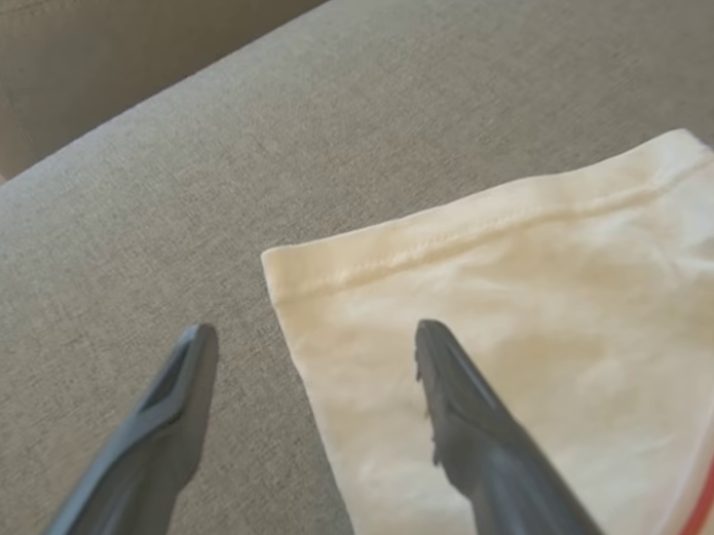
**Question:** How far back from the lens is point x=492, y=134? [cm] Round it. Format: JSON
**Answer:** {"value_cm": 17}

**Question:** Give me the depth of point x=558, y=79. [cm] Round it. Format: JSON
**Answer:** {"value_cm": 18}

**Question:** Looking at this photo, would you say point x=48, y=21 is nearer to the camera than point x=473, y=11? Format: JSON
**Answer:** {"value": false}

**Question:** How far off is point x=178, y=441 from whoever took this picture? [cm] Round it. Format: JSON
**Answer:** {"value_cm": 8}

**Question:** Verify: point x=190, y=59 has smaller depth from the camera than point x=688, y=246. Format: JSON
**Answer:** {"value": false}

